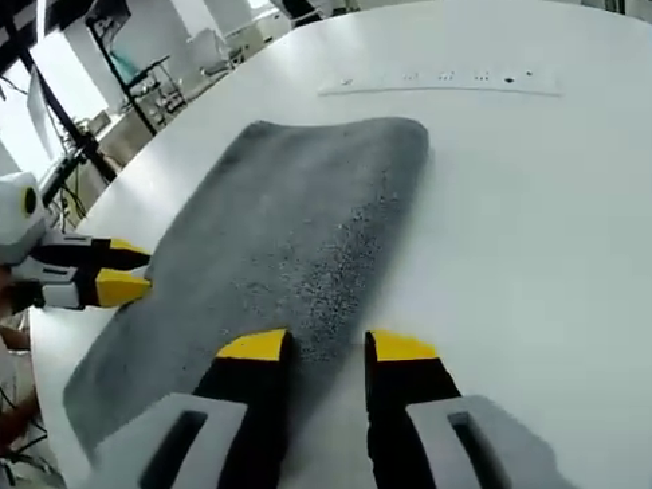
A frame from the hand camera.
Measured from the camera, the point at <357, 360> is 5.1 in away.
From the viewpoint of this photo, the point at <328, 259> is 5.8 in away.
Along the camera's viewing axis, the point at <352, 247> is 5.8 in out.
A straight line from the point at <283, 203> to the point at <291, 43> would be 26.0 in long.
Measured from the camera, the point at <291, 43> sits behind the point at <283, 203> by 16.8 in.
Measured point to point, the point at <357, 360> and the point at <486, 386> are 2.5 in apart.
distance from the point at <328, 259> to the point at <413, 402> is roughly 3.5 in
